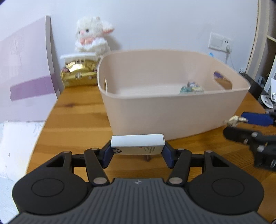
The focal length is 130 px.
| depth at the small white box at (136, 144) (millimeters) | 126 |
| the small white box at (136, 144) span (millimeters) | 54 |
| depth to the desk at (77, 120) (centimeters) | 27.4 |
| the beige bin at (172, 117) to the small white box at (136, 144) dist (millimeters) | 73 |
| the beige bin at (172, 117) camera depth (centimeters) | 17.4 |
